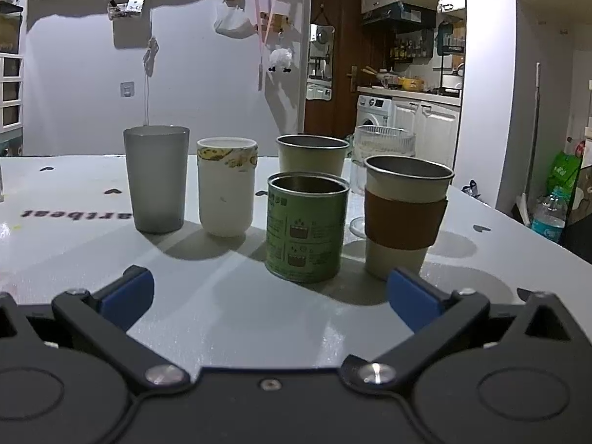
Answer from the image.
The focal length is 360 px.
The true width of the green metal cup at (308, 204) is 6.8 centimetres.
Measured in 3D, the distance from the white paper cup at (226, 160) to the green metal cup at (308, 204) is 10.6 centimetres.
At full length, the green metal cup at (308, 204) measures close to 10.5 centimetres.
The width of the white paper cup at (226, 160) is 5.9 centimetres.
The true length of the white paper cup at (226, 160), not its pixel size, is 10.9 centimetres.
